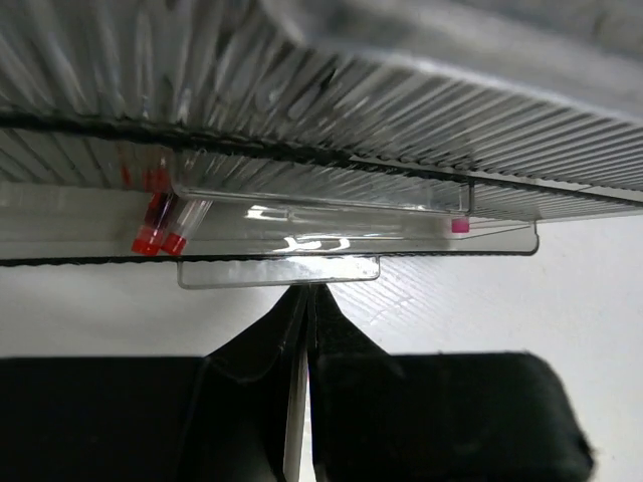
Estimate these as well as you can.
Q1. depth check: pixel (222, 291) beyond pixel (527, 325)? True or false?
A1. False.

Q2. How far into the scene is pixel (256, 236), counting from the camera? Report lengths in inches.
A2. 6.7

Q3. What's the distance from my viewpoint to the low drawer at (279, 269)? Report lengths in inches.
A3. 7.1

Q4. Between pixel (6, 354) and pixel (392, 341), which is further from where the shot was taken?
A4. pixel (392, 341)

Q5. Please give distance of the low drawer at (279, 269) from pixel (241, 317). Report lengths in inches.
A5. 1.1

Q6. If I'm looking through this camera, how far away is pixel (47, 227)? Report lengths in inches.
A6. 5.8

